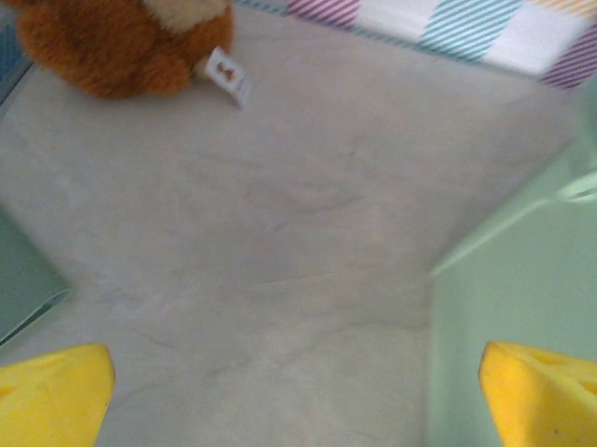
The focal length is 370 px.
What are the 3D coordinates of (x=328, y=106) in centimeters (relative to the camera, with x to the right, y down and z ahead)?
(3.8, -12.5, 38.8)

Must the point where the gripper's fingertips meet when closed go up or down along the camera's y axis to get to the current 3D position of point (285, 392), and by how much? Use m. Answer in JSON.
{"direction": "down", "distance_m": 0.083}

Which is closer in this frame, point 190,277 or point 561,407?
point 561,407

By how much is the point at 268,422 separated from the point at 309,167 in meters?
0.216

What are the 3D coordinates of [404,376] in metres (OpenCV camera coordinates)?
(0.084, 0.115, 0.276)

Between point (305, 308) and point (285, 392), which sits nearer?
point (285, 392)

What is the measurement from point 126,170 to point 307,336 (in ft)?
0.673

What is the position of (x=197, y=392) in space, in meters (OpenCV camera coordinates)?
(-0.065, 0.114, 0.248)

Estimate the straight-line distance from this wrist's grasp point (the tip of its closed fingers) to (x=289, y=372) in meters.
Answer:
0.185

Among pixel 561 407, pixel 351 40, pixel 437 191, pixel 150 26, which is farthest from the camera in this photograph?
pixel 351 40

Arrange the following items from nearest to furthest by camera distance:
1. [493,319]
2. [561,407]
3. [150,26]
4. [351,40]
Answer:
1. [561,407]
2. [493,319]
3. [150,26]
4. [351,40]

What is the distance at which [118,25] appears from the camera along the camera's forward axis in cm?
29.1

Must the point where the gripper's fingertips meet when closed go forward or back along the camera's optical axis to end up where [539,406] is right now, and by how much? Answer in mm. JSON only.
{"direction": "back", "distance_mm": 20}

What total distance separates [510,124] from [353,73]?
19.4 centimetres

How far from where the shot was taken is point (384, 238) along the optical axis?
1.073 feet

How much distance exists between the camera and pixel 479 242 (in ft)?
0.795

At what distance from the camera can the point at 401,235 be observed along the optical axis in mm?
331

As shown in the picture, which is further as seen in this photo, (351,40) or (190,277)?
(351,40)

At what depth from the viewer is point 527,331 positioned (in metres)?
0.177

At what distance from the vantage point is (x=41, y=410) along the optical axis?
6.8 cm

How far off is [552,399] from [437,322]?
0.767 feet

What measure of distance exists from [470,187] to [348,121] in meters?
0.142

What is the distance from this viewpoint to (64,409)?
0.247 ft

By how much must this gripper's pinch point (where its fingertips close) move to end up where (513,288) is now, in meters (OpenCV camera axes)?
(0.118, -0.001, 0.102)

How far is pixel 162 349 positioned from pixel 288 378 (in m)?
0.091

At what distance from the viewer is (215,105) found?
361 mm

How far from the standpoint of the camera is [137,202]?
0.302m
